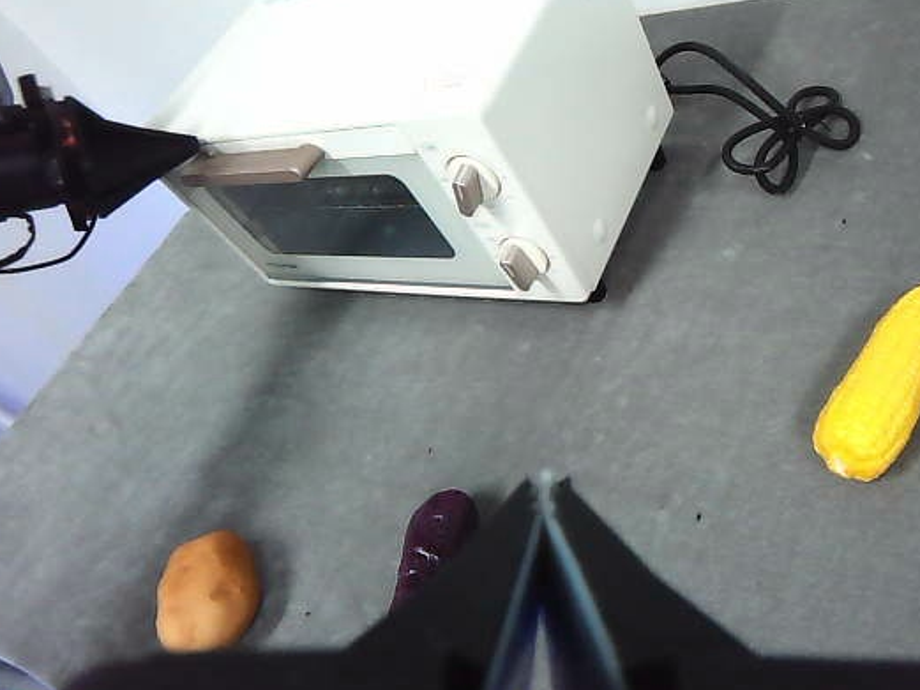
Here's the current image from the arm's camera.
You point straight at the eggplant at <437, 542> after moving 7 cm to the left and 22 cm down.
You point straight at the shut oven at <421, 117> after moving 7 cm to the left and 3 cm up.
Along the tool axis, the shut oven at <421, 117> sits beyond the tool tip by 37 cm.
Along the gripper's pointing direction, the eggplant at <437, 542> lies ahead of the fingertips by 29 cm.
